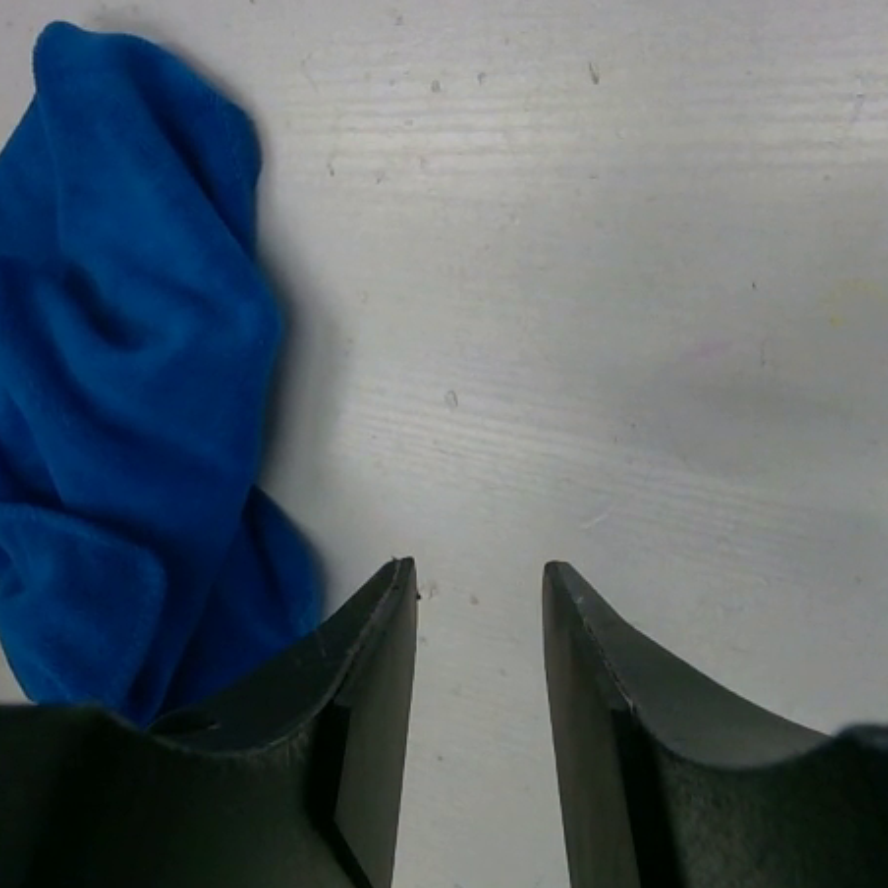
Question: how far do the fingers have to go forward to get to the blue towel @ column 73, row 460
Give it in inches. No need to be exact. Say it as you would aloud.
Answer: Three inches.

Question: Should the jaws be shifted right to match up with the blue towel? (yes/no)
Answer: No.

